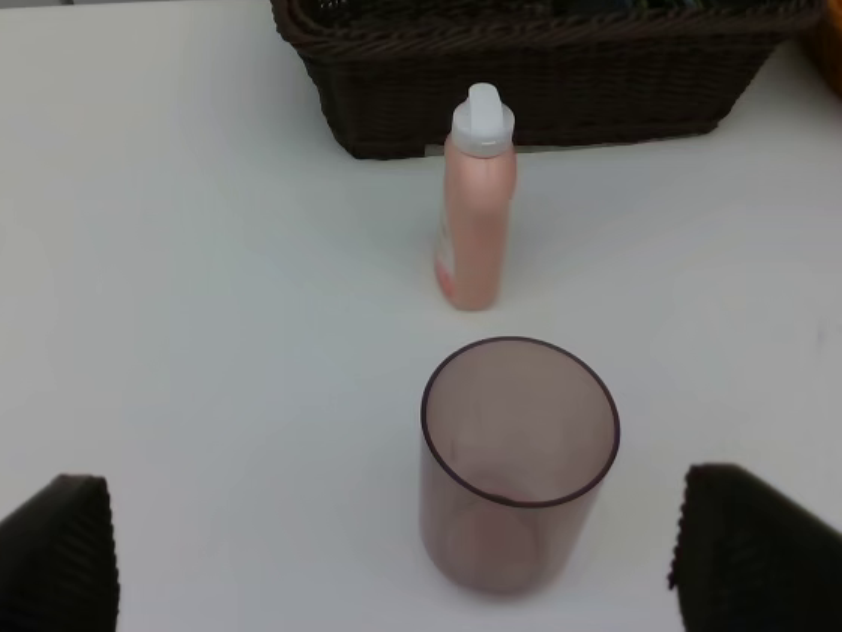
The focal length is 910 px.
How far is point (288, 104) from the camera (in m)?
0.579
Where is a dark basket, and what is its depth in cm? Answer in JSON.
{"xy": [402, 8], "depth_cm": 62.4}
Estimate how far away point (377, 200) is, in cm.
52.4
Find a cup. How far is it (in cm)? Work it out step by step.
Location: (520, 421)
Edge pixels: (520, 338), (520, 590)
Size in pixels = 590 - 338 = 252 px
True size ≈ 10.2 cm
Distance = focal length × true size / size in pixels = 910 × 10.2 / 252 = 36.8 cm
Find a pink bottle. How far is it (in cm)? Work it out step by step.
Location: (479, 152)
Edge pixels: (445, 194), (511, 200)
Size in pixels = √((511 - 445)² + (200 - 194)²) = 66 px
True size ≈ 3.1 cm
Distance = focal length × true size / size in pixels = 910 × 3.1 / 66 = 42.7 cm
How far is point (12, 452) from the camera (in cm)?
41.6
